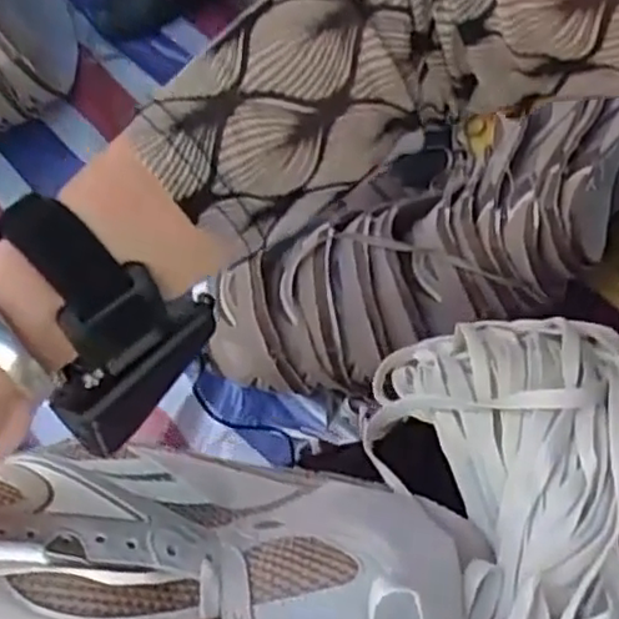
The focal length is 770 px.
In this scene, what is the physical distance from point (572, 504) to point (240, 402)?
59.4cm

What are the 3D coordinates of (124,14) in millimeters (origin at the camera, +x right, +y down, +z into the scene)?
(-294, -468, 1183)

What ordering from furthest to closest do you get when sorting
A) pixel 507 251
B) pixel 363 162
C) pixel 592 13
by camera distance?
pixel 507 251, pixel 363 162, pixel 592 13

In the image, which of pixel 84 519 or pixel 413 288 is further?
pixel 413 288

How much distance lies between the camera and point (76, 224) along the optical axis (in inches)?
9.82

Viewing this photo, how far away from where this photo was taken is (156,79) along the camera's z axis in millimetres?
1161

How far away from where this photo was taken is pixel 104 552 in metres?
0.294

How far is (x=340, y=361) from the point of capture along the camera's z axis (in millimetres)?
792

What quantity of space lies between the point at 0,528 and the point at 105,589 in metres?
0.046

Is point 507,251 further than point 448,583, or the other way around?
point 507,251

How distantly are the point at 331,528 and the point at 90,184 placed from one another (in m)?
0.164

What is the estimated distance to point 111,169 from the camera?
251 mm

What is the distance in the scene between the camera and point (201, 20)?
47.78 inches

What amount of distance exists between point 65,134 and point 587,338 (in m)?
0.863

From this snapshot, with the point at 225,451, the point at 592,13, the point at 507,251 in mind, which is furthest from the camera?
the point at 225,451

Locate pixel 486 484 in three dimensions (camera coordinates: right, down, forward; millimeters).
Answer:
(77, 76, 341)

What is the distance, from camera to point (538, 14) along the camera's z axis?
0.240m

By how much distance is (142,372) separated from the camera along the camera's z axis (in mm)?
302

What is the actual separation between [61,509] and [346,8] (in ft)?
0.716

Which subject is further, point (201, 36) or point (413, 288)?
point (201, 36)

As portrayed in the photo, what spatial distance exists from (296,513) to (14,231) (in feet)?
0.535

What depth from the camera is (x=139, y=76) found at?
1161mm

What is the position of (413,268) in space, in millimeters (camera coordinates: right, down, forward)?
(104, -41, 772)
